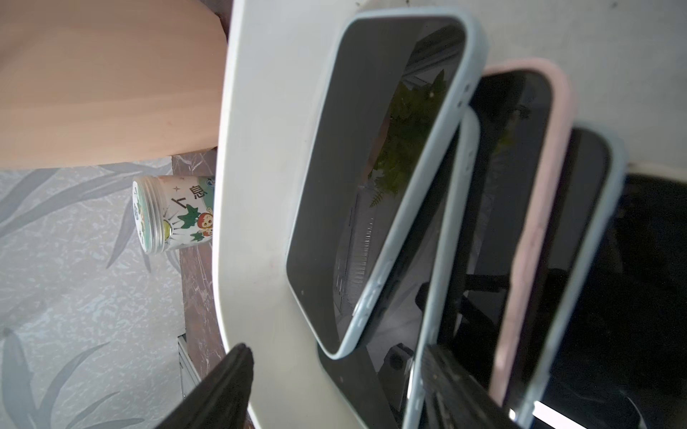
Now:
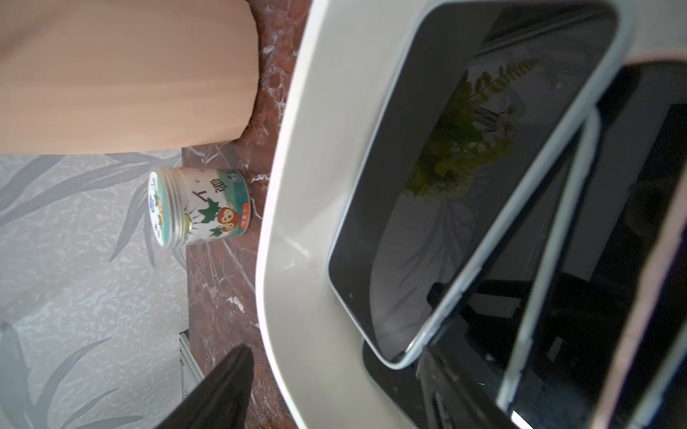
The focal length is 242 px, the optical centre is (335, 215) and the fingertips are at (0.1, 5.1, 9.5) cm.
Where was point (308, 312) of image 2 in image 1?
[267, 310]
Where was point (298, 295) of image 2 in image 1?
[257, 294]
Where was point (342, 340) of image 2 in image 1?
[300, 337]
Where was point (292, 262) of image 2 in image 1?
[249, 262]
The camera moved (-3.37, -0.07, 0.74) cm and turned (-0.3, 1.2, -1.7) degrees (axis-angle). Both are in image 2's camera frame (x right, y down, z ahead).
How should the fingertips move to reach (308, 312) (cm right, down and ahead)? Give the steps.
Same point in image 1: (267, 310)
Lens distortion: small
Corrected for the turn = (267, 310) rotated by (0.3, -1.2, 1.7) degrees = (259, 307)
Parallax in x = 259 - 308 = -49 px
Pixels from centre = 259 - 335 = -76 px
Depth = (focal length × move right - pixels from centre × move ahead) / parallax = (242 × (-3.37) - (-76) × 0.74) / (-49) = (-815.54 - (-56.24)) / (-49) = -759.3 / (-49) = 15.5 cm
Right of the camera ≈ -1.7 cm
Down from the camera ≈ 5.8 cm
From the fingertips = (right, down, depth) - fingertips = (-1.7, 5.8, 15.5) - (0.1, 5.1, 9.5) = (-1.8, 0.7, 6.0) cm
Between the fingers? no
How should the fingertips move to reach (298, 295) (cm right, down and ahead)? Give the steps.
Same point in image 1: (257, 294)
Lens distortion: small
Corrected for the turn = (257, 294) rotated by (0.3, -1.2, 1.7) degrees = (249, 291)
Parallax in x = 249 - 298 = -49 px
Pixels from centre = 249 - 335 = -86 px
Depth = (focal length × move right - pixels from centre × move ahead) / parallax = (242 × (-3.37) - (-86) × 0.74) / (-49) = (-815.54 - (-63.64)) / (-49) = -751.9 / (-49) = 15.3 cm
Right of the camera ≈ -2.3 cm
Down from the camera ≈ 4.7 cm
From the fingertips = (right, down, depth) - fingertips = (-2.3, 4.7, 15.3) - (0.1, 5.1, 9.5) = (-2.4, -0.4, 5.8) cm
Between the fingers? no
